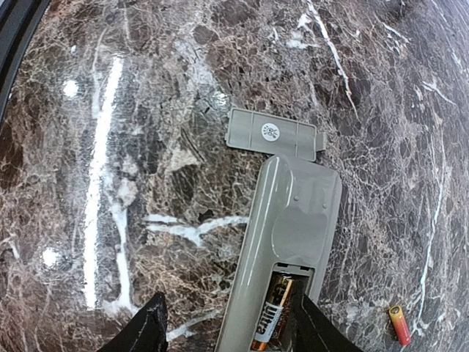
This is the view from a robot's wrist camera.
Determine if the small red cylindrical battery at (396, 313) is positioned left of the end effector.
no
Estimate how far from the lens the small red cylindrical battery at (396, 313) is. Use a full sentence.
The small red cylindrical battery at (396, 313) has a depth from the camera of 139 millimetres.
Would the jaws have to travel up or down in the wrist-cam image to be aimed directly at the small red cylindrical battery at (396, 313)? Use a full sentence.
Judging by the wrist camera, the tool tip reaches alignment with the small red cylindrical battery at (396, 313) by moving down.
